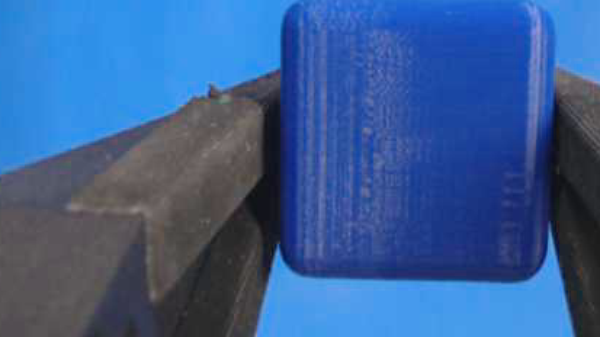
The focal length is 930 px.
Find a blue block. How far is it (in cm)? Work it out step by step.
Position in the image: (416, 131)
Edges: (283, 131), (551, 138)
Size in the image = √((551 - 283)² + (138 - 131)²) = 268 px
Real size ≈ 3.7 cm
Distance = focal length · real size / size in the image = 930 · 3.7 / 268 = 12.8 cm
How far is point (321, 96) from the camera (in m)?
0.12
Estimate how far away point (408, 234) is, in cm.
12.5
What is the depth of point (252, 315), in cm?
13.4
